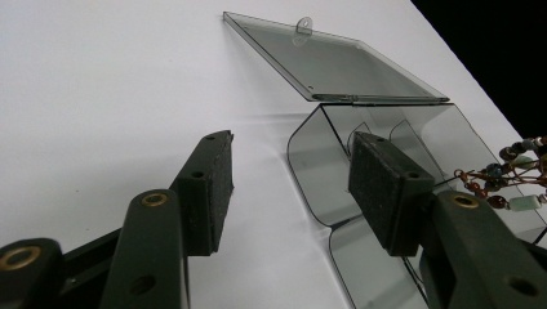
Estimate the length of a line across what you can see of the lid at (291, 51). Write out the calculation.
Physical span ≈ 14.8 cm
Edges: (227, 23), (405, 102)
Span in the image = √((405 − 227)² + (102 − 23)²) = 195 px
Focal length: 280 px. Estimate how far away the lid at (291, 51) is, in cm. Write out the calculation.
Distance from the camera = focal length × physical span ÷ span in the image = 280 × 14.8 ÷ 195 = 21.3 cm
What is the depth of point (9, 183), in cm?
10.7
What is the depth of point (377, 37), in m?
0.38
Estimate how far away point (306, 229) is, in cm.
16.3
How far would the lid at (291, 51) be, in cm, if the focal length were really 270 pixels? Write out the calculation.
Distance from the camera = focal length × physical span ÷ span in the image = 270 × 14.8 ÷ 195 = 20.5 cm
